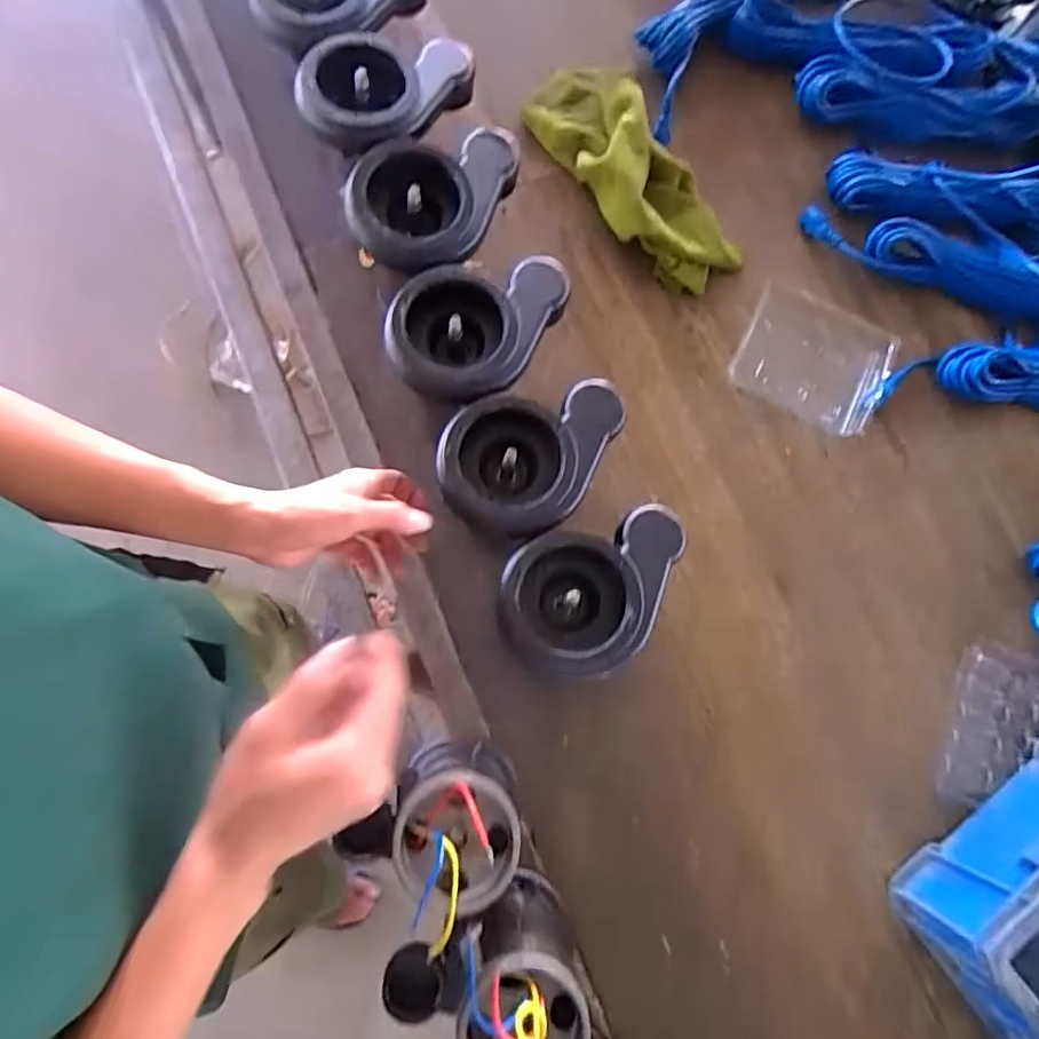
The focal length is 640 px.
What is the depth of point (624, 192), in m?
0.74
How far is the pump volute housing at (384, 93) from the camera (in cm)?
59.8
